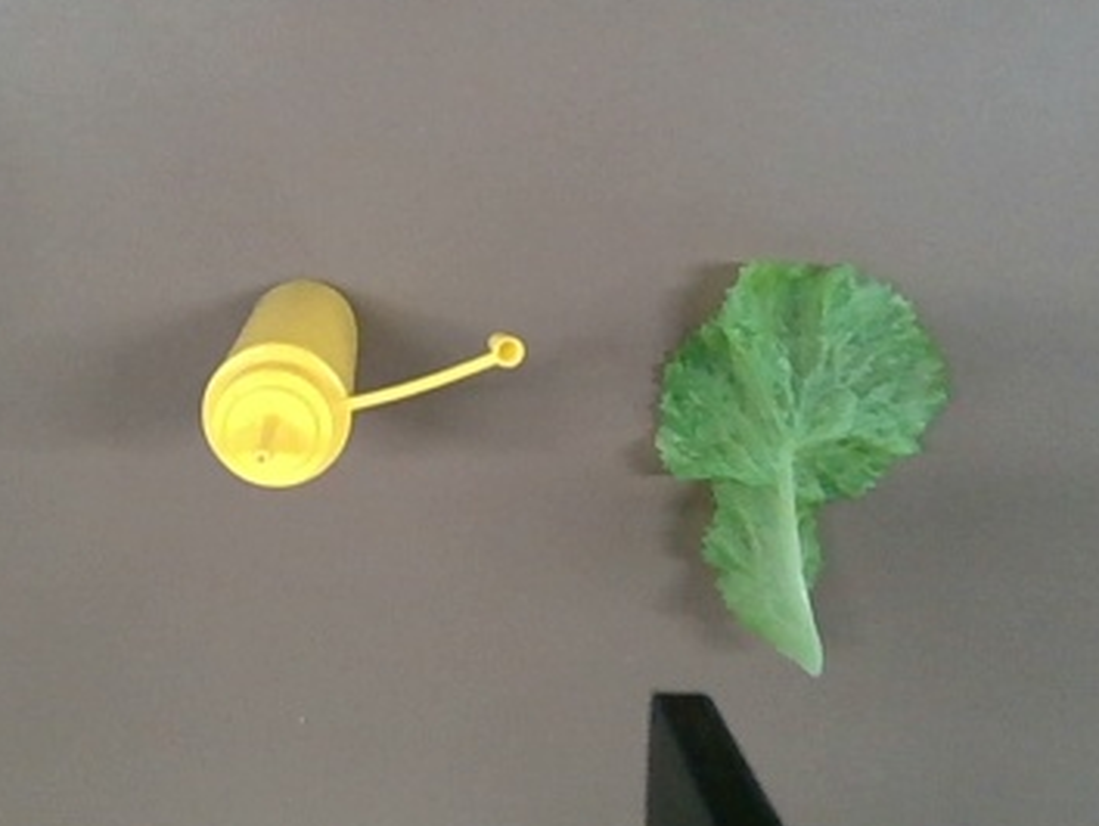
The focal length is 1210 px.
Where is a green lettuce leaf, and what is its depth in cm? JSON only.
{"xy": [808, 383], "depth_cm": 50.1}
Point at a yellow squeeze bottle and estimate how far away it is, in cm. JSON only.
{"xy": [277, 402], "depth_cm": 37.4}
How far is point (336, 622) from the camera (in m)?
0.548
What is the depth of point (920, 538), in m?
0.532
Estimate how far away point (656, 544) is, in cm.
53.6
